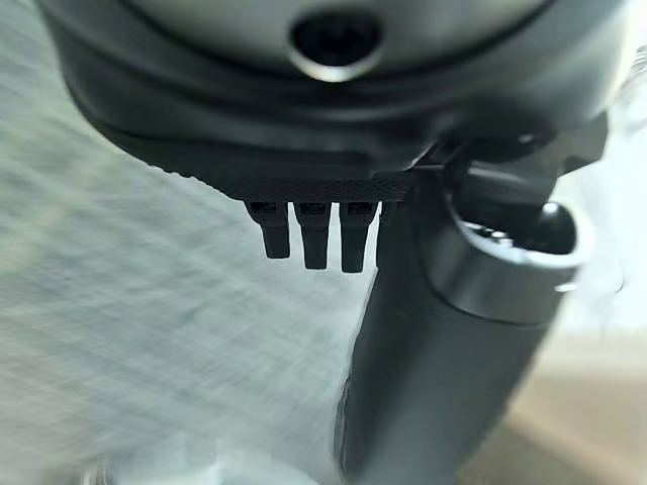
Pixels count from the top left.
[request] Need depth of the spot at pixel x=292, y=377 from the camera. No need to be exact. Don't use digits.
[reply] sixty-seven centimetres
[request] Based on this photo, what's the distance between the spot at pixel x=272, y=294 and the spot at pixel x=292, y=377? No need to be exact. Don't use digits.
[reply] nineteen centimetres
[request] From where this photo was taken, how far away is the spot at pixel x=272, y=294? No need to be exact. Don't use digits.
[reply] sixty-eight centimetres
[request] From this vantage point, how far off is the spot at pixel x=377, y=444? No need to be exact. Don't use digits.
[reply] nine centimetres
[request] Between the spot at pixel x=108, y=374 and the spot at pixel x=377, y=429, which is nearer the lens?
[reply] the spot at pixel x=377, y=429
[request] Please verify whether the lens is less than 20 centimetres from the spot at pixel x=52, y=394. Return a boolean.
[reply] false
